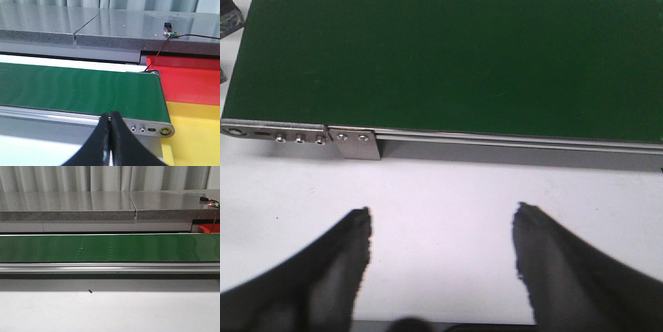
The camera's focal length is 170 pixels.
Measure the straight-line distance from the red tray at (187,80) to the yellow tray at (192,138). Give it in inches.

~8.7 inches

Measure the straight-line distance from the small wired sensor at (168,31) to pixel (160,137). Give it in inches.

~16.4 inches

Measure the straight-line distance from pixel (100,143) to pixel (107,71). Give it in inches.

~12.4 inches

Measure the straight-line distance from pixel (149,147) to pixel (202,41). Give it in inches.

~15.1 inches

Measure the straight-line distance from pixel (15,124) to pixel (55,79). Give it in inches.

~4.6 inches

